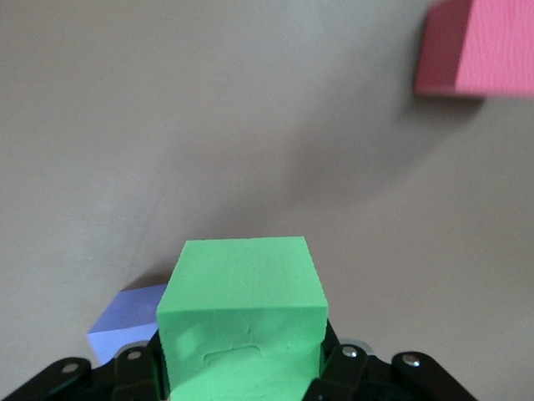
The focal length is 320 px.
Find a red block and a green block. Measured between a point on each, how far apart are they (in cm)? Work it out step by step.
Red block: at (477, 52), depth: about 19.3 cm
Green block: at (244, 307), depth: about 10.7 cm
Difference in the image plane: about 18.3 cm
Depth difference = 19.3 - 10.7 = 8.6 cm
Distance = sqrt(difference in the image plane^2 + depth difference^2) = sqrt(18.3^2 + 8.6^2) = 20.2 cm
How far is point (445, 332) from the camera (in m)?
0.323
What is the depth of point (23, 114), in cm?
25.7
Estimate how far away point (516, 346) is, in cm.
32.7
